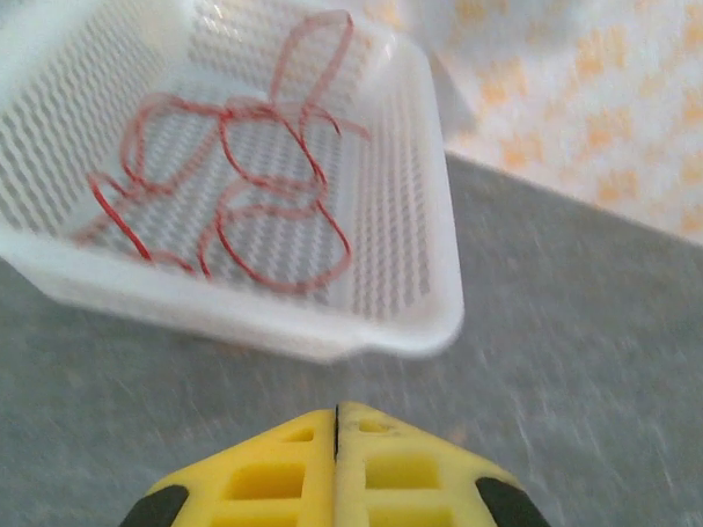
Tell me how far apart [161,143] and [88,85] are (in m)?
0.066

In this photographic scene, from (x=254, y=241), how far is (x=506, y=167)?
1.176 ft

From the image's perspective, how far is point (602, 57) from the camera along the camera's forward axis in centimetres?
46.0

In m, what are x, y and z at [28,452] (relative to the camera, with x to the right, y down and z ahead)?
(-0.162, 0.095, 0.222)

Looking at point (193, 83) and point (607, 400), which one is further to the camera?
point (193, 83)

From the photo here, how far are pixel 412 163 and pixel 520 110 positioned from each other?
244 mm

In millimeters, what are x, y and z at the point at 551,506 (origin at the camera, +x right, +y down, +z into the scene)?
(138, 168, 317)

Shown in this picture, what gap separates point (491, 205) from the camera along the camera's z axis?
1.683 ft

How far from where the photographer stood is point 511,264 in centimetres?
46.1

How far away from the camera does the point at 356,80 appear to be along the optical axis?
452 millimetres

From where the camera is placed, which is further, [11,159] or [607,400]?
[607,400]

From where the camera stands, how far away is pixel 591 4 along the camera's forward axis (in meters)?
0.423

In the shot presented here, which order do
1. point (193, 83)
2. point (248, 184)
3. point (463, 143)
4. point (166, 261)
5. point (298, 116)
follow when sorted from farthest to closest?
point (463, 143)
point (298, 116)
point (193, 83)
point (248, 184)
point (166, 261)

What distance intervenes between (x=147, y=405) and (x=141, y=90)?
0.277m

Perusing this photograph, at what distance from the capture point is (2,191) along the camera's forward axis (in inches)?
9.49

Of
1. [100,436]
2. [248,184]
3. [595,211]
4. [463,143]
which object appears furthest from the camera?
[595,211]

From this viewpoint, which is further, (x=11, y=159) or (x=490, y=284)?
(x=490, y=284)

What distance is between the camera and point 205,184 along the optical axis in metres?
0.359

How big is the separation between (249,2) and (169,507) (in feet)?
1.472

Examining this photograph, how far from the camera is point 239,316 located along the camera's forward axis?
194 mm

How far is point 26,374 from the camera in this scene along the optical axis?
241mm

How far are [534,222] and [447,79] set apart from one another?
18.8 centimetres

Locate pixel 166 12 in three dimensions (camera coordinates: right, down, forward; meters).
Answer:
(-0.169, -0.229, 0.406)
